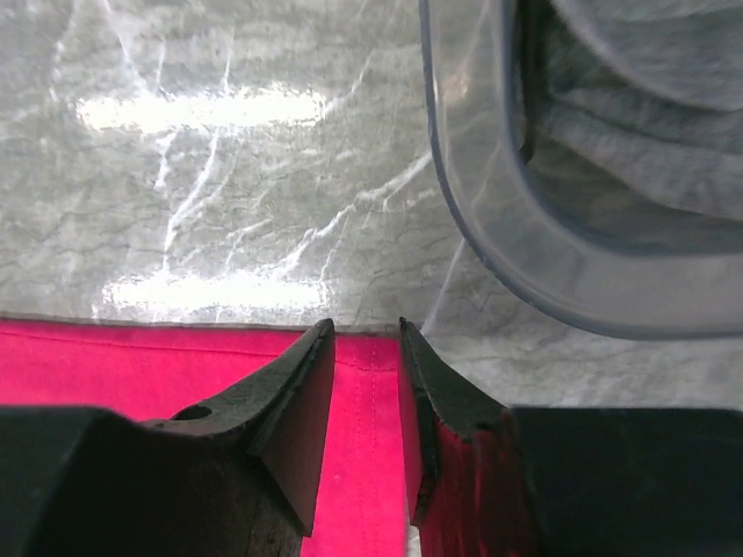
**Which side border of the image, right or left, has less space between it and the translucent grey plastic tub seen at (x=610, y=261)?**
right

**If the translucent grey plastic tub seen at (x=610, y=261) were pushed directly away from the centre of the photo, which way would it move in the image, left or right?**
right

